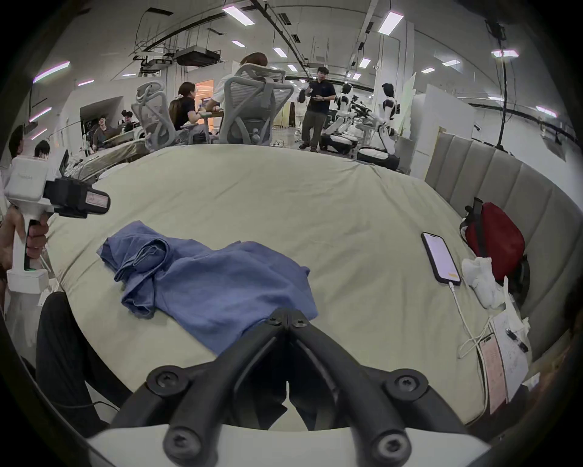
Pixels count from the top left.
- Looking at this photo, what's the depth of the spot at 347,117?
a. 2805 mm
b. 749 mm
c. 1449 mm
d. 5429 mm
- a
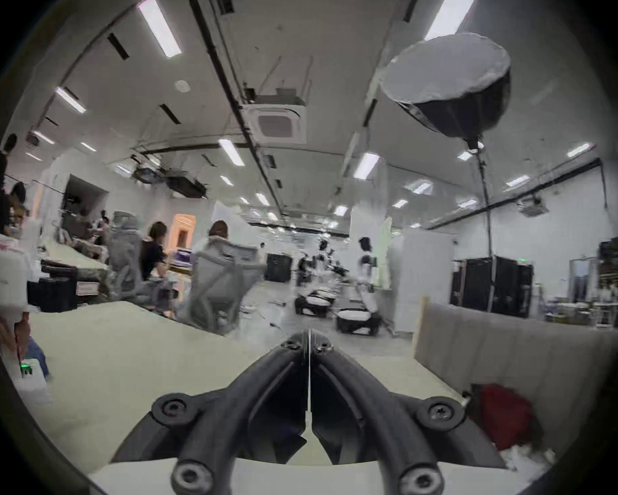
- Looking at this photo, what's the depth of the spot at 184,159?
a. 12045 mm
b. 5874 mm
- b
